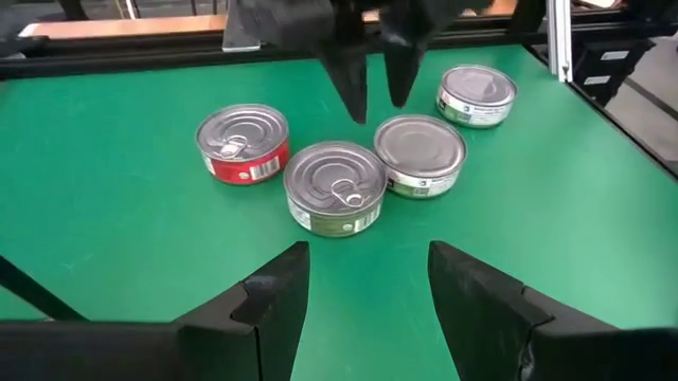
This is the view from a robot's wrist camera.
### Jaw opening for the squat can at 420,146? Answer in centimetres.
7.7 centimetres, roughly.

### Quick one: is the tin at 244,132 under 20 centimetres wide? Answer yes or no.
yes

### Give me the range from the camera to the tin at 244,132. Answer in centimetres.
Looks like 31.9 centimetres.

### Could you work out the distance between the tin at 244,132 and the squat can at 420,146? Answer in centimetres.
Roughly 16.3 centimetres.

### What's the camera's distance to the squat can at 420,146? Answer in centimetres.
Its depth is about 31.4 centimetres.

